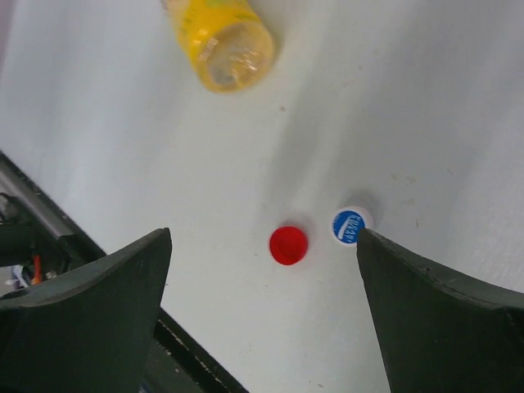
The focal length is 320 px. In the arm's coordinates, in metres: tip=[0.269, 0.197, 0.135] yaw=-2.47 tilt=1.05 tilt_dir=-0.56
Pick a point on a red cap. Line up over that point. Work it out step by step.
Red cap: at (288, 241)
Going straight down, the gripper lands at: (336, 229)
Error right in the picture ≈ -0.045 m
Error up in the picture ≈ -0.012 m
Picture right, in the arm's axes = (cos(yaw), sin(yaw)) = (cos(-2.47), sin(-2.47)) = (-0.783, -0.622)
Picture up, in the arm's axes = (-sin(yaw), cos(yaw)) = (0.622, -0.783)
Move = error right * picture right + error up * picture up = -0.045 * (-0.783, -0.622) + (-0.012) * (0.622, -0.783) = (0.028, 0.037) m
New position = tip + move = (0.269, 0.197) + (0.028, 0.037) = (0.297, 0.234) m
Distance to move = sqrt(0.028^2 + 0.037^2) = 0.046 m
Lined up already (within 0.02 m)? 0.046 >= 0.02, so no
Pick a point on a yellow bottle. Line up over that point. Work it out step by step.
Yellow bottle: at (228, 45)
Going straight down, the gripper lands at: (336, 229)
Error right in the picture ≈ -0.067 m
Error up in the picture ≈ 0.140 m
Picture right, in the arm's axes = (cos(yaw), sin(yaw)) = (cos(-2.47), sin(-2.47)) = (-0.783, -0.622)
Picture up, in the arm's axes = (-sin(yaw), cos(yaw)) = (0.622, -0.783)
Move = error right * picture right + error up * picture up = -0.067 * (-0.783, -0.622) + 0.140 * (0.622, -0.783) = (0.140, -0.068) m
New position = tip + move = (0.269, 0.197) + (0.140, -0.068) = (0.409, 0.129) m
Distance to move = sqrt(0.140^2 + (-0.068)^2) = 0.156 m
Lined up already (within 0.02 m)? 0.156 >= 0.02, so no
